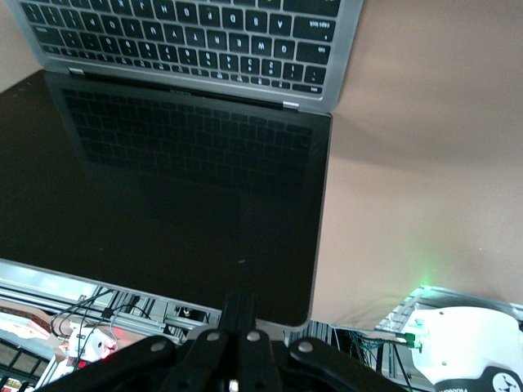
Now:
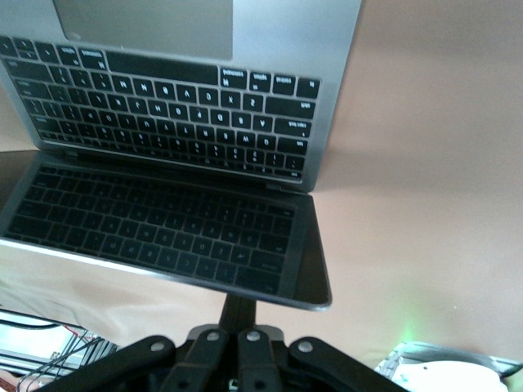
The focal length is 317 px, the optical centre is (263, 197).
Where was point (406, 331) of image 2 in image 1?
[424, 276]
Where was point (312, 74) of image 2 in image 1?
out of view
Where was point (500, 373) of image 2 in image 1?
[520, 321]
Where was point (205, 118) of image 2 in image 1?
[216, 19]
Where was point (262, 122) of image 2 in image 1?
[280, 23]
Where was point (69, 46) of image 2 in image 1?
out of view
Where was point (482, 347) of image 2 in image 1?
[503, 294]
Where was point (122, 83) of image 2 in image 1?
out of view
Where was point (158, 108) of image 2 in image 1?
[164, 8]
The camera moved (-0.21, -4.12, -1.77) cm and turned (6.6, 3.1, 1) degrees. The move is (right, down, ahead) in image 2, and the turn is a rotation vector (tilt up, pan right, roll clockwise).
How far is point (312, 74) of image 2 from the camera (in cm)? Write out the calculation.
Same point in image 1: out of view, so can't triangulate
Depth by eye ≈ 24.1 cm
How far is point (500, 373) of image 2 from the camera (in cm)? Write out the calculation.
Same point in image 1: (520, 321)
Lens distortion: small
With the camera's turn undone = (520, 321) rotated by (-6.6, -3.1, -1) degrees = (507, 354)
Disparity in y = 354 − 373 = -19 px
Pixels from centre = 354 − 197 = 157 px
Depth = (focal length × move down − pixels from centre × move ahead) ÷ disparity = (317 × (-4.12) − 157 × (-1.77)) ÷ (-19) = (-1306.04 − (-277.89)) ÷ (-19) = -1028.15 ÷ (-19) = 54.1 cm
